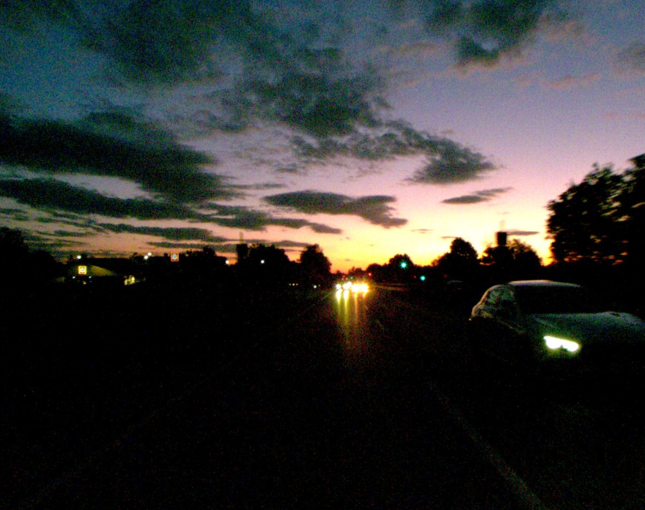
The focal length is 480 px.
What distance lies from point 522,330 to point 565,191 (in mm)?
38124

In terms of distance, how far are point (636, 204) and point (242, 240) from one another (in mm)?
27663

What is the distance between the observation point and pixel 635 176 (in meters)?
31.8

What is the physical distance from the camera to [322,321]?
19.6 meters

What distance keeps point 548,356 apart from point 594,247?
120ft

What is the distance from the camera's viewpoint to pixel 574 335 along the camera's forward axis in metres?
7.32

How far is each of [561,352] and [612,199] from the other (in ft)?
118

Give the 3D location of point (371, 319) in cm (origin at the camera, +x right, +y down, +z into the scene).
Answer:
(219, 280, 2037)

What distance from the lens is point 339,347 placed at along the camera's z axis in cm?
1202

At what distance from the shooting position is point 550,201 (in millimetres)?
41893

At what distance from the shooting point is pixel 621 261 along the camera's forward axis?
38.1 m

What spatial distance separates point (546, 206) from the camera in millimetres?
42765

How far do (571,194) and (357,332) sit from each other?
1242 inches

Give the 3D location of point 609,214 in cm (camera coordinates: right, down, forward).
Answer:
(2339, -315, 3836)

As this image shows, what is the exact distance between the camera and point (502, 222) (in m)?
20.4

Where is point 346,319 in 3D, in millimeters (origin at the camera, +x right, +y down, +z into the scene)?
(1089, 2823, 20410)

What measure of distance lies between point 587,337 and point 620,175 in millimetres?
36576

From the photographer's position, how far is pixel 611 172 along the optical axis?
38257mm
